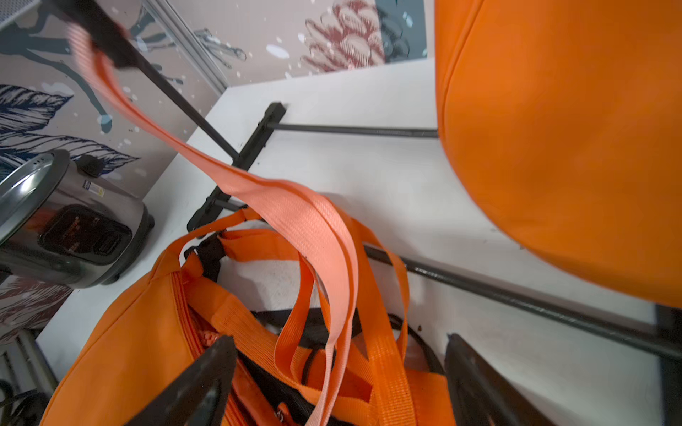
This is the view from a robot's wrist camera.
Operator: Please report the distance between the lens and the spot at (454, 244). Measure in inches. Digits only.
Robot: 10.7
Operator: Please report the distance between the lens and the spot at (193, 355). Measure in inches. Digits only.
Robot: 9.8
Operator: Please report the distance between the lens and the spot at (72, 59). Measure in inches. Digits only.
Robot: 20.3
Operator: Please report the distance between the lens and the spot at (541, 386). Measure in inches. Digits only.
Robot: 7.6
Operator: Please report the distance between the lens and the spot at (65, 67). Measure in inches. Digits only.
Robot: 20.1
Operator: Please report the distance between the lens and the spot at (366, 89). Measure in inches. Digits only.
Robot: 18.7
